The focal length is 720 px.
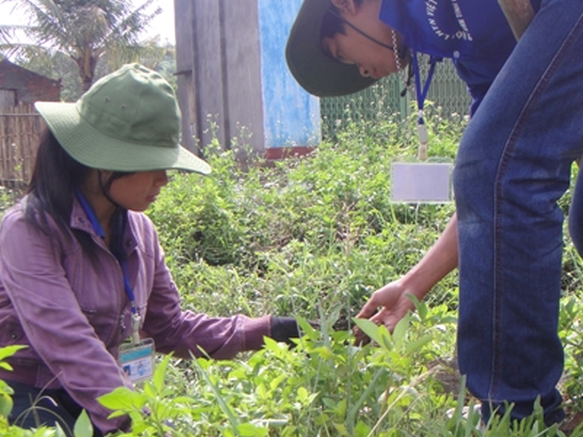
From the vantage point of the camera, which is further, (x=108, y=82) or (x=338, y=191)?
(x=338, y=191)

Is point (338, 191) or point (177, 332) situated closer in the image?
point (177, 332)

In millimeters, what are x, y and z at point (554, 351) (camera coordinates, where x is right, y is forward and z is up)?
(530, 1423, -269)

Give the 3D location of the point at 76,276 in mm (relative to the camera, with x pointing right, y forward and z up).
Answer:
(-604, 2072, -162)

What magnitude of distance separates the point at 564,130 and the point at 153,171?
1.18 m

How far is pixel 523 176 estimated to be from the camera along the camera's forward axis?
135 centimetres

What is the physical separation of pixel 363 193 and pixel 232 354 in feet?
7.79

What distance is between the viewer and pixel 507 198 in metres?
1.35

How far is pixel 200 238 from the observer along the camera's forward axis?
464 cm

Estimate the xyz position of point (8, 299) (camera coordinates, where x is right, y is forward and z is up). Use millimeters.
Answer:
(-786, 2060, -224)

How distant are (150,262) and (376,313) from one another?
2.66ft

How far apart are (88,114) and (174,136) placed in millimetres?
245

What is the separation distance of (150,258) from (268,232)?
213 centimetres

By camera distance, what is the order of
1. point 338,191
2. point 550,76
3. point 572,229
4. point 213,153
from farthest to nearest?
point 213,153
point 338,191
point 572,229
point 550,76

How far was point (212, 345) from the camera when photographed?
94.8 inches

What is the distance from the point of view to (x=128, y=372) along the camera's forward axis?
2.19 m

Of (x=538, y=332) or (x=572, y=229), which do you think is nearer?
(x=538, y=332)

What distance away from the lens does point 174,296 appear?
98.8 inches

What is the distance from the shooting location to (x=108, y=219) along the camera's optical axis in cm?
221

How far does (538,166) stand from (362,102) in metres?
10.1

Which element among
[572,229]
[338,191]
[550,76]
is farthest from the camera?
[338,191]

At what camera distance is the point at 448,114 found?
10.7 metres

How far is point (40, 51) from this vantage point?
73.4 ft
